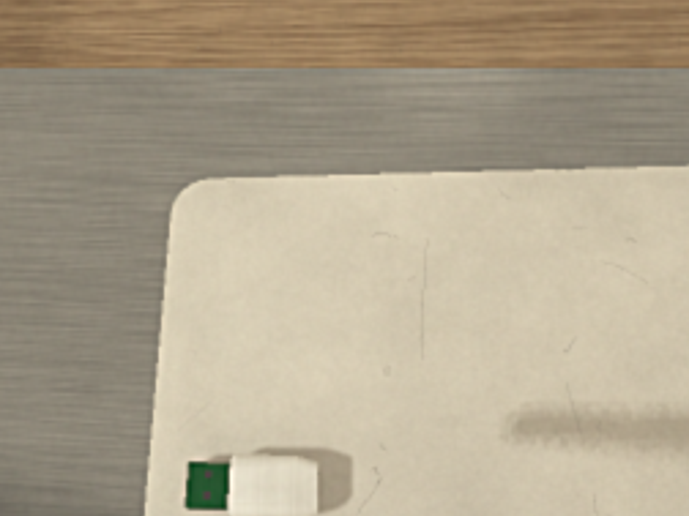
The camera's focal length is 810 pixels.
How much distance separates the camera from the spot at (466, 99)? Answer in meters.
approximately 0.265 meters
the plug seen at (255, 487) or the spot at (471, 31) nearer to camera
the plug seen at (255, 487)
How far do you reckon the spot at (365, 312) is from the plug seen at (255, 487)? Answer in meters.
approximately 0.060 meters
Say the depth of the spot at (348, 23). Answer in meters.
approximately 1.145 meters
